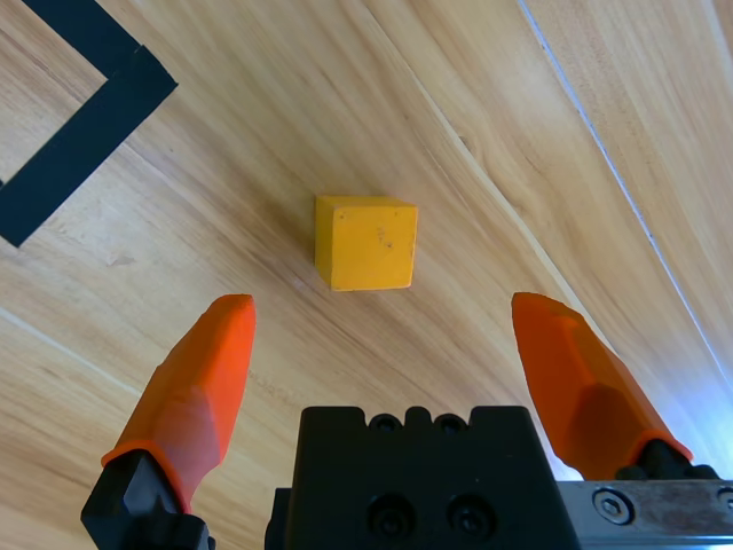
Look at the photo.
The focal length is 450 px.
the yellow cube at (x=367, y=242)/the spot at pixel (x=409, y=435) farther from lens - The yellow cube at (x=367, y=242).
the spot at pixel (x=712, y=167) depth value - 30.3 cm.
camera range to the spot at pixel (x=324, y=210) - 21.3 cm.
